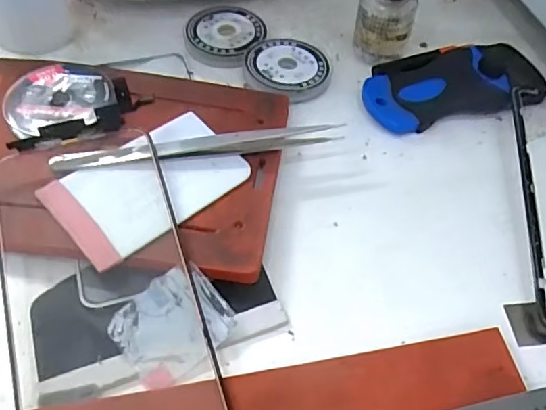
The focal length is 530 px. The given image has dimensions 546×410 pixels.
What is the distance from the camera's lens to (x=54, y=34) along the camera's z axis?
30.3 cm

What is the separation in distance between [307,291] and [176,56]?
0.160 m

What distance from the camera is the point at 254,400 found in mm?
189

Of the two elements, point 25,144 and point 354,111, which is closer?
point 25,144

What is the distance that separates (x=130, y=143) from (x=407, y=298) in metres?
0.143

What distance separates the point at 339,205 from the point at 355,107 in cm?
6.7

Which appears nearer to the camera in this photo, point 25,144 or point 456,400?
point 456,400

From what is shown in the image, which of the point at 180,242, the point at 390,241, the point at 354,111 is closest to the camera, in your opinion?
the point at 180,242

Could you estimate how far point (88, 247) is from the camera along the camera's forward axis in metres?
0.212

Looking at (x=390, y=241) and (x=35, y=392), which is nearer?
(x=35, y=392)

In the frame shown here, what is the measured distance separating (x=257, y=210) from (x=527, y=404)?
0.427 ft

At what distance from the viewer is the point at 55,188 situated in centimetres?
22.9

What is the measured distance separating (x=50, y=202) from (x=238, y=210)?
0.078 meters

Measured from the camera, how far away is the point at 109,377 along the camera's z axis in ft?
0.645

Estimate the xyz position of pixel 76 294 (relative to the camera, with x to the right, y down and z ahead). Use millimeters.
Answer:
(-78, 36, 214)

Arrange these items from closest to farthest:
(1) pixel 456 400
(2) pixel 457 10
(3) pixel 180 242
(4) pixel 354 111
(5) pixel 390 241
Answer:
(1) pixel 456 400
(3) pixel 180 242
(5) pixel 390 241
(4) pixel 354 111
(2) pixel 457 10

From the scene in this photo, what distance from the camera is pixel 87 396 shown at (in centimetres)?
19.3

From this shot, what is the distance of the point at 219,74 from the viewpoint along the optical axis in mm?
296

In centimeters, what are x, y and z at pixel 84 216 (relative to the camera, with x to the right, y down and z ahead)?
(-7.7, 0.5, 22.1)

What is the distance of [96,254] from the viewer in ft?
0.692

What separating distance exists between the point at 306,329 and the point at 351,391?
0.031m

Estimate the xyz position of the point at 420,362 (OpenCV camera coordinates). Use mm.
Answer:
(57, 61, 200)

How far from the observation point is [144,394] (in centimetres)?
19.4
